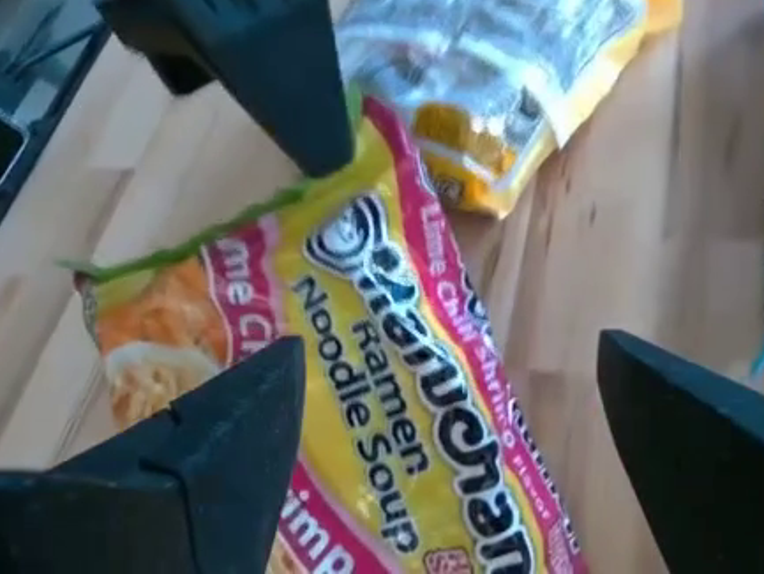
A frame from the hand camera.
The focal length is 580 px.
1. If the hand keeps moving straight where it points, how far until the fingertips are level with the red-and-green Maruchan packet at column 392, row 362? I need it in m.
It's 0.017 meters.
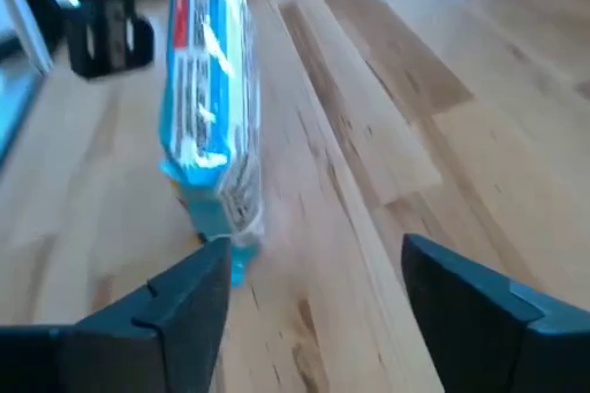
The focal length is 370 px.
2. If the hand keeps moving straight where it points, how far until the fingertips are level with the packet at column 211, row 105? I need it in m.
It's 0.051 meters.
